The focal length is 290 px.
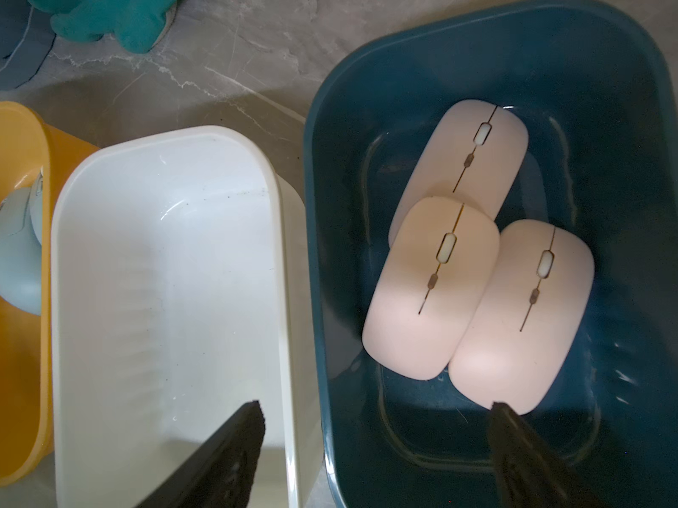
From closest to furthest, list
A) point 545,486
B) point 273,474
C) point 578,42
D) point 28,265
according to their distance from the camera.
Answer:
point 545,486 → point 578,42 → point 273,474 → point 28,265

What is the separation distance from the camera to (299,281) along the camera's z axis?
0.16 m

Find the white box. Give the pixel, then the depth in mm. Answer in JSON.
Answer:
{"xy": [164, 286], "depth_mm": 254}

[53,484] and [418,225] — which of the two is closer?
[418,225]

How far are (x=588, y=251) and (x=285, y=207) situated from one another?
172mm

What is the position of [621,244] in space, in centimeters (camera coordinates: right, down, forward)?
(14.7, -0.5, 13.4)

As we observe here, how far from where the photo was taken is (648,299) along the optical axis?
120 millimetres

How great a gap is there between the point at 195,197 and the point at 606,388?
0.31 metres

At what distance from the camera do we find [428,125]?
7.56 inches

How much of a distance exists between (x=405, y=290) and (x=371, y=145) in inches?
3.96

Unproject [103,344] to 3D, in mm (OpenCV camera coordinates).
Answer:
(-164, 59, 217)

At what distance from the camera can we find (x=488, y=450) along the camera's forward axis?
0.569 feet

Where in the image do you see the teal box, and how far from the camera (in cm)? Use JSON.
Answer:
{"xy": [658, 263], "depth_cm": 11.3}

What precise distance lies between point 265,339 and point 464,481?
161mm

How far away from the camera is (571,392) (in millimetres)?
161

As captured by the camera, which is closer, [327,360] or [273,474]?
[327,360]

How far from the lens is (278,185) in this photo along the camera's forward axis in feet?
0.52

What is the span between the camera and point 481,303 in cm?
15.8

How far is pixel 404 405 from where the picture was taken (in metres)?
0.19
